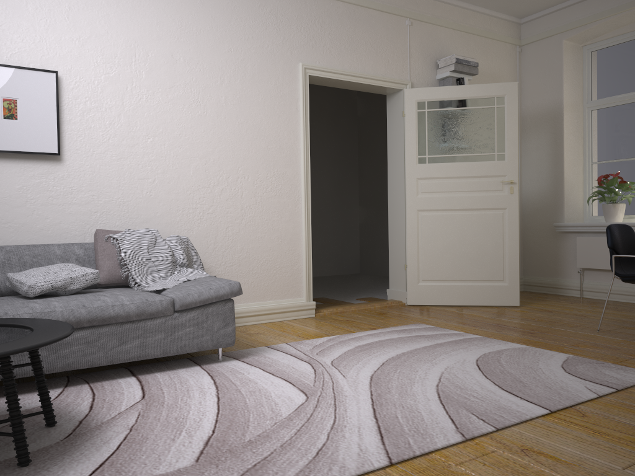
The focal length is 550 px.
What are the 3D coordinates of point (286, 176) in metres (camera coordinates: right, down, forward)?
(-0.46, -0.54, 4.81)

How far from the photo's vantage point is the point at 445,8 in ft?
19.1

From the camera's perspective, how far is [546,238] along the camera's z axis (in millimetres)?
6307

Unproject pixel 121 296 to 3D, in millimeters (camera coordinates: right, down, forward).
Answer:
(-1226, 326, 3086)

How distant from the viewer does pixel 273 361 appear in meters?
3.35

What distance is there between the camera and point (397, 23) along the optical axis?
547cm

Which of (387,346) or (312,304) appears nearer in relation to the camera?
(387,346)

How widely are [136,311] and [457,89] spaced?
3.76 metres

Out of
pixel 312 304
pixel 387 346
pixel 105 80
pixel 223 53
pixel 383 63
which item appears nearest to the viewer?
pixel 387 346

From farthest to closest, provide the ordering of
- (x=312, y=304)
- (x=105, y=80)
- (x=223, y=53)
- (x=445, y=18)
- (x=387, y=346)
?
(x=445, y=18), (x=312, y=304), (x=223, y=53), (x=105, y=80), (x=387, y=346)

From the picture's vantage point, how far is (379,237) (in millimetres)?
8922

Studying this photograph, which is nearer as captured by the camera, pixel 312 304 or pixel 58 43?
pixel 58 43

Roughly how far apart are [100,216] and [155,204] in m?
0.40

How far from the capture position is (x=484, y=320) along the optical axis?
464 cm

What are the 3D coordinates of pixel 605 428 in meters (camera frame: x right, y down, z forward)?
(1.07, 0.76, 2.20)

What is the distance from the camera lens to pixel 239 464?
190 cm

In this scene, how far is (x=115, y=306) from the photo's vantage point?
296 cm

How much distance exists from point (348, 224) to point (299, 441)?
7238mm

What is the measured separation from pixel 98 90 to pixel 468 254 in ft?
11.6

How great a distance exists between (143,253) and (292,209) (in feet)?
5.03

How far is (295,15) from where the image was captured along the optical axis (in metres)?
4.84

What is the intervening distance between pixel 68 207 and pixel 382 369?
2.48 m

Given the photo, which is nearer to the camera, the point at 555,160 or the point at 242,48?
the point at 242,48
